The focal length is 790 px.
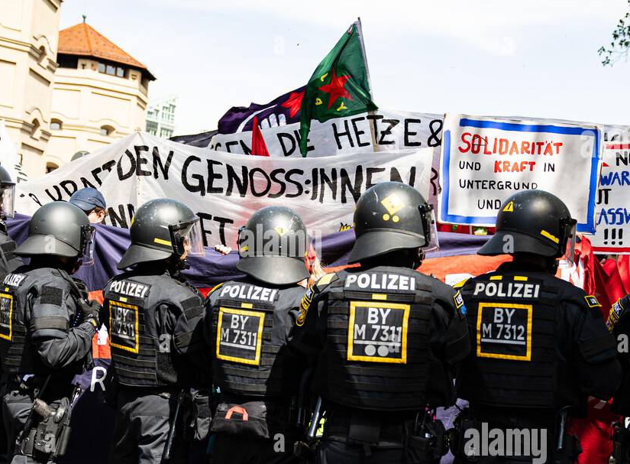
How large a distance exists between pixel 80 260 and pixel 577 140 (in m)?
4.43

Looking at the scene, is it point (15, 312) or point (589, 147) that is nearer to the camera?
point (15, 312)

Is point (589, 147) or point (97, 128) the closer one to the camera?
point (589, 147)

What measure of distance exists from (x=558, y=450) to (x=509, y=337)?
650 mm

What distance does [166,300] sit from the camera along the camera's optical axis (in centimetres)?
508

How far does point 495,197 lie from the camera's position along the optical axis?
23.6 ft

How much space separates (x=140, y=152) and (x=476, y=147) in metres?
3.30

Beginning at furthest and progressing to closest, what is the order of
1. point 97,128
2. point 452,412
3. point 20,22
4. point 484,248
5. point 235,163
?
1. point 97,128
2. point 20,22
3. point 235,163
4. point 452,412
5. point 484,248

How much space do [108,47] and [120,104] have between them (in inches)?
202

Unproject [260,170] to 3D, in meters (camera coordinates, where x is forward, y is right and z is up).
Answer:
(7.75, -0.54, 0.60)

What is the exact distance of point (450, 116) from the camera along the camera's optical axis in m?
7.24

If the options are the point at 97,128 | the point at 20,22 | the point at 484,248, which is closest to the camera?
the point at 484,248

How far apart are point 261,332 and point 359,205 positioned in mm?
941

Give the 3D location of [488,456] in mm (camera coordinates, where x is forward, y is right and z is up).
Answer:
(4221, 929, -1204)

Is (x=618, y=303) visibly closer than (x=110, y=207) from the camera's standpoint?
Yes

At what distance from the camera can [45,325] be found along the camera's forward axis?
16.3 ft

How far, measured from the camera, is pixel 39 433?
4.96 meters

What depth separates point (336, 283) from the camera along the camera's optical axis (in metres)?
4.26

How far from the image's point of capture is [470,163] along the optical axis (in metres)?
7.21

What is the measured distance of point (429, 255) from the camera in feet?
23.7

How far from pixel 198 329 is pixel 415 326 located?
1511mm

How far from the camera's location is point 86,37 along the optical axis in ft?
191

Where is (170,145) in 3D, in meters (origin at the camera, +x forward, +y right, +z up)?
(7.94, -1.45, 0.86)
